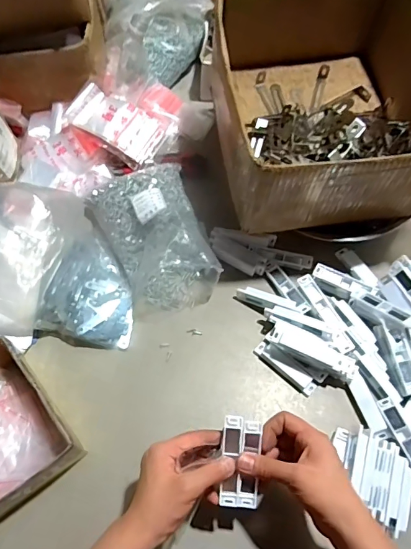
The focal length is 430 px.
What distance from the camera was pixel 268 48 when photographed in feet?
2.294

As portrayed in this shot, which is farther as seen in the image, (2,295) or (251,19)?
(251,19)

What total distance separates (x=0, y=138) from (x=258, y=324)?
47.3 cm

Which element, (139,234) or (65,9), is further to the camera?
(65,9)

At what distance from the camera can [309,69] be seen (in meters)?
0.733

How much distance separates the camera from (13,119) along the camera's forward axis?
71.7 cm

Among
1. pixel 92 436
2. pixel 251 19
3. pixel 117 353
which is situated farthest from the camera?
pixel 251 19

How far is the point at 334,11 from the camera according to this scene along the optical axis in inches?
26.98

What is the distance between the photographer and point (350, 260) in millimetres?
655

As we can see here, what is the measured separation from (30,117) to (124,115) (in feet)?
0.568

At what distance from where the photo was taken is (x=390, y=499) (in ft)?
1.573

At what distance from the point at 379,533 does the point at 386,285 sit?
0.332 metres

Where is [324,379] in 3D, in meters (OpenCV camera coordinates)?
(0.154, 0.140, 0.562)

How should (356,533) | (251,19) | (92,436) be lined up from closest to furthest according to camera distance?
(356,533), (92,436), (251,19)

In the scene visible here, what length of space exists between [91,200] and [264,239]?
265mm

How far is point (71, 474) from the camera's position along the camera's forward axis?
49.9cm

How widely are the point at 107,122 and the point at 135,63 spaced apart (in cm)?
11.2

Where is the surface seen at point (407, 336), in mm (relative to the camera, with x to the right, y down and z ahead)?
(254, 82, 564)

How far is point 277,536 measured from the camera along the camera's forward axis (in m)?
0.467

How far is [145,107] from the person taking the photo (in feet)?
2.484

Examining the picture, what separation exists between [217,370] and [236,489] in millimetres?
171

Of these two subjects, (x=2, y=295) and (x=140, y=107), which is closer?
(x=2, y=295)

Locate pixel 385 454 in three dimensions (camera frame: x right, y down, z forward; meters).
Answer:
(0.213, 0.215, 0.502)
